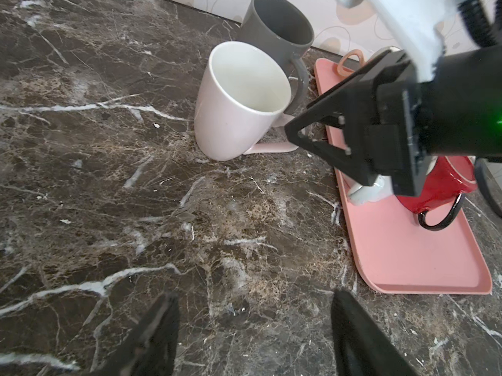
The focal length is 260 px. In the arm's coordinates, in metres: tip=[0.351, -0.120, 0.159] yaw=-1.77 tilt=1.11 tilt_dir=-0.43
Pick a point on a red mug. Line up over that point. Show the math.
Red mug: pixel (450, 181)
Spot straight below the gripper: (175, 331)
Gap right in the image ≈ 0.326 m
Gap up in the image ≈ 0.160 m
Image right, in the arm's axes = (cos(yaw), sin(yaw)) = (cos(-1.77), sin(-1.77)) = (-0.198, -0.980)
Image up, in the arm's axes = (-sin(yaw), cos(yaw)) = (0.980, -0.198)
Move = gap right × image right + gap up × image up = 0.326 × (-0.198, -0.980) + 0.160 × (0.980, -0.198) = (0.092, -0.351) m
New position = tip + move = (0.351, -0.120) + (0.092, -0.351) = (0.443, -0.471) m
Length of the move = √(0.092² + (-0.351)²) = 0.363 m
Already lined up (within 0.02 m)? 0.363 ≥ 0.02, so no
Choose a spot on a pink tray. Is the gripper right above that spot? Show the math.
Pink tray: pixel (414, 259)
Spot straight below the gripper: (175, 331)
Gap right in the image ≈ 0.312 m
Gap up in the image ≈ 0.080 m
Image right, in the arm's axes = (cos(yaw), sin(yaw)) = (cos(-1.77), sin(-1.77)) = (-0.198, -0.980)
Image up, in the arm's axes = (-sin(yaw), cos(yaw)) = (0.980, -0.198)
Move = gap right × image right + gap up × image up = 0.312 × (-0.198, -0.980) + 0.080 × (0.980, -0.198) = (0.017, -0.322) m
New position = tip + move = (0.351, -0.120) + (0.017, -0.322) = (0.368, -0.442) m
Length of the move = √(0.017² + (-0.322)²) = 0.322 m
Lined up (within 0.02 m)? 0.322 ≥ 0.02, so no
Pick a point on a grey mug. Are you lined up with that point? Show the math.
Grey mug: pixel (272, 17)
Spot straight below the gripper: (175, 331)
Gap right in the image ≈ 0.050 m
Gap up in the image ≈ 0.299 m
Image right, in the arm's axes = (cos(yaw), sin(yaw)) = (cos(-1.77), sin(-1.77)) = (-0.198, -0.980)
Image up, in the arm's axes = (-sin(yaw), cos(yaw)) = (0.980, -0.198)
Move = gap right × image right + gap up × image up = 0.050 × (-0.198, -0.980) + 0.299 × (0.980, -0.198) = (0.283, -0.108) m
New position = tip + move = (0.351, -0.120) + (0.283, -0.108) = (0.634, -0.228) m
Length of the move = √(0.283² + (-0.108)²) = 0.303 m
Lined up (within 0.02 m)? 0.303 ≥ 0.02, so no
